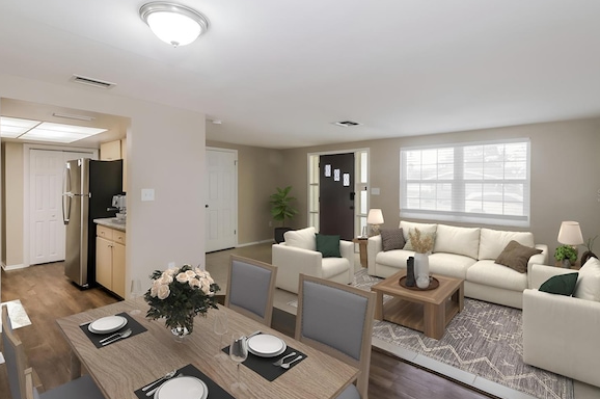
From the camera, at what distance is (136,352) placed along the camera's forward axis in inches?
56.4

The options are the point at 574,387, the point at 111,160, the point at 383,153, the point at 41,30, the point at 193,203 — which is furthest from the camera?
the point at 383,153

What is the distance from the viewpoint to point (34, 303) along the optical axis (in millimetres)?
3807

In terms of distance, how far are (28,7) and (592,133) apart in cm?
568

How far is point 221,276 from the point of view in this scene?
15.8 feet

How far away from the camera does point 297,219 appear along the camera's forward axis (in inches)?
298

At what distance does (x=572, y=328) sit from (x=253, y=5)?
298cm

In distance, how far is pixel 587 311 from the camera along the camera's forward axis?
2.21m

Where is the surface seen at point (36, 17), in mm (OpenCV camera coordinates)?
(-1429, -991, 1709)

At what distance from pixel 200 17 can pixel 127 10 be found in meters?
0.37

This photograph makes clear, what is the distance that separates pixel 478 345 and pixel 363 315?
1.92 m

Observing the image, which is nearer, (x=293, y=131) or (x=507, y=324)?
(x=507, y=324)

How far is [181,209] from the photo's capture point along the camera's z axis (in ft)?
12.4

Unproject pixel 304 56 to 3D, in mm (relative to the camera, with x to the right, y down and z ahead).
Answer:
(33, -999, 2183)

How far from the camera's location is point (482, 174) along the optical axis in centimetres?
491

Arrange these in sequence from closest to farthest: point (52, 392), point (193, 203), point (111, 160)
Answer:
point (52, 392), point (193, 203), point (111, 160)

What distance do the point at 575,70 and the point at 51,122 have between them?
5.14 m

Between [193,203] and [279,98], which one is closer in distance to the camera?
[279,98]

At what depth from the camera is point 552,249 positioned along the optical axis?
4323mm

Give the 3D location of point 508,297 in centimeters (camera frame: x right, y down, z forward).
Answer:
(239, 112, 361)

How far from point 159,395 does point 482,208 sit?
5109 millimetres

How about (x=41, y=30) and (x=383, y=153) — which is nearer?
(x=41, y=30)

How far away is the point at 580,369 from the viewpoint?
2.24 meters
